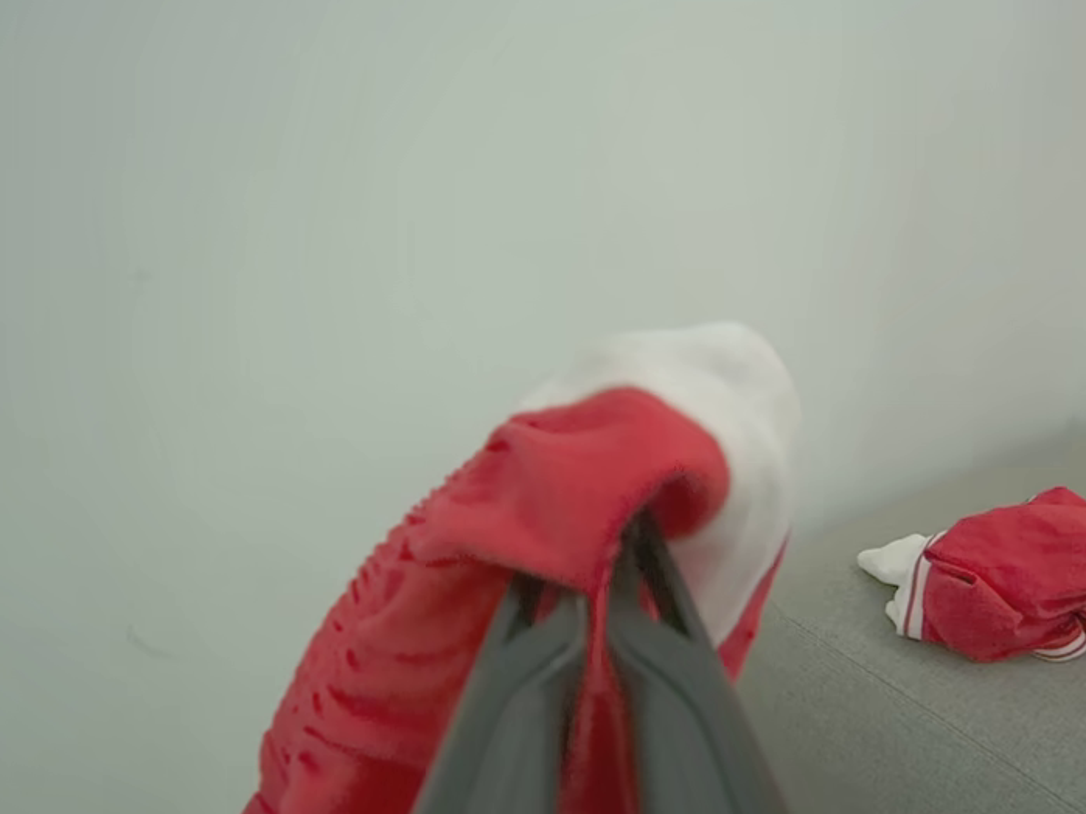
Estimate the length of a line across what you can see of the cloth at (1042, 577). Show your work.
Real span ≈ 11.4 cm
Endpoints: (1026, 502), (1060, 660)
Span in the image = √((1060 - 1026)² + (660 - 502)²) = 162 px
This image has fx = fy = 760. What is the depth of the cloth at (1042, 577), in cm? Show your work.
Distance = focal length · real span / span in the image = 760 · 11.4 / 162 = 53.5 cm
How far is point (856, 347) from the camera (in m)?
0.82
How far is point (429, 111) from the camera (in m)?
0.49
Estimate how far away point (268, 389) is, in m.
0.50
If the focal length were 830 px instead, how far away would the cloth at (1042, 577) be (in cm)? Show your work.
Distance = focal length · real span / span in the image = 830 · 11.4 / 162 = 58.4 cm
